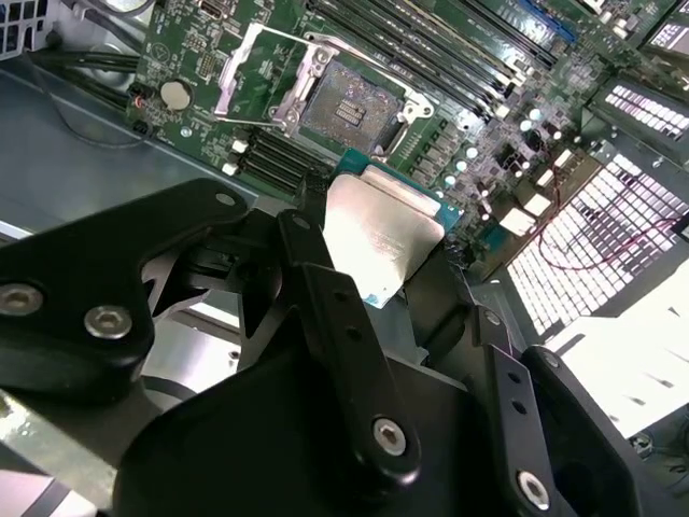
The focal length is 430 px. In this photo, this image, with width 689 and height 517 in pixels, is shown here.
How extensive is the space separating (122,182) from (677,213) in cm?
32.4

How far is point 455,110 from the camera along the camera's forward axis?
30.5cm

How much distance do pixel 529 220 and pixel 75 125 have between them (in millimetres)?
330

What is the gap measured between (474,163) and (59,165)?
28.1cm

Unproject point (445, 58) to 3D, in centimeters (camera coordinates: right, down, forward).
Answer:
(6.9, -13.2, 28.4)

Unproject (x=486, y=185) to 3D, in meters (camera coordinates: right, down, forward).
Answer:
(0.113, -0.056, 0.338)

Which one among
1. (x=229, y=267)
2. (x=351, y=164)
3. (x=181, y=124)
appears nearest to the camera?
(x=229, y=267)

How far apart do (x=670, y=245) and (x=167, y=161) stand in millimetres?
322

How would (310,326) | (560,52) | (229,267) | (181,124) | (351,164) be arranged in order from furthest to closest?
(181,124) > (560,52) > (351,164) > (229,267) > (310,326)

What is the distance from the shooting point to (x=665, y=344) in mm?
468

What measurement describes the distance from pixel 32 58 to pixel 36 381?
0.322 meters

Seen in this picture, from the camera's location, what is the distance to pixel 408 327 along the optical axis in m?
0.316

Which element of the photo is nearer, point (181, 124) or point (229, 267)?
point (229, 267)

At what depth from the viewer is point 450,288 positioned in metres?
0.134

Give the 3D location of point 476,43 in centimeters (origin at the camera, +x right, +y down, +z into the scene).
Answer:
(8.8, -14.0, 27.8)

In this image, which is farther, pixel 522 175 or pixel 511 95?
pixel 522 175

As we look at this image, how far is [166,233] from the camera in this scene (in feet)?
0.273

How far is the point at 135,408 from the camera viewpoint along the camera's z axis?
0.204 ft

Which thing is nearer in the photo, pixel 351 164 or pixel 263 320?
pixel 263 320

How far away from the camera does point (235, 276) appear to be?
0.105 meters

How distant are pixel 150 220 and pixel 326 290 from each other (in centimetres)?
3.7

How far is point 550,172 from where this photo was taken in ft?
1.033

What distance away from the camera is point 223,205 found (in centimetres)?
10.0
